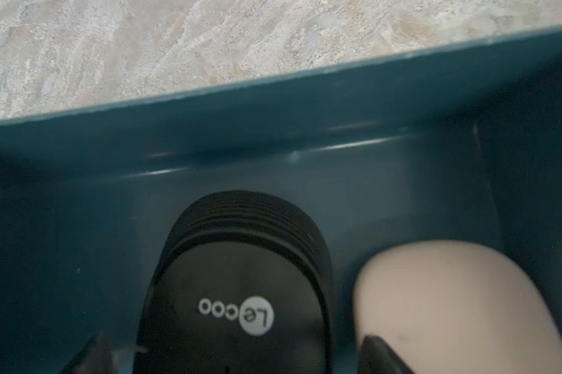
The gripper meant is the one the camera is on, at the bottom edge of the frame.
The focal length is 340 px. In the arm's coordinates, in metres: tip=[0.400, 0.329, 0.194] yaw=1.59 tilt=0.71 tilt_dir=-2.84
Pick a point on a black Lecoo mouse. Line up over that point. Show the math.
Black Lecoo mouse: pixel (235, 331)
Where the gripper would land: (244, 356)
Error right in the image ≈ -0.003 m
Error up in the image ≈ 0.006 m
Image right, in the arm's axes = (cos(yaw), sin(yaw)) = (cos(1.59), sin(1.59)) = (-0.019, 1.000)
Image up, in the arm's axes = (-sin(yaw), cos(yaw)) = (-1.000, -0.019)
Move = error right × image right + error up × image up = -0.003 × (-0.019, 1.000) + 0.006 × (-1.000, -0.019) = (-0.006, -0.003) m
Goal = tip + move = (0.400, 0.329) + (-0.006, -0.003) = (0.394, 0.326) m
Length of the move = √((-0.006)² + (-0.003)²) = 0.007 m
Lined up already (within 0.02 m)? 0.007 < 0.02, so yes
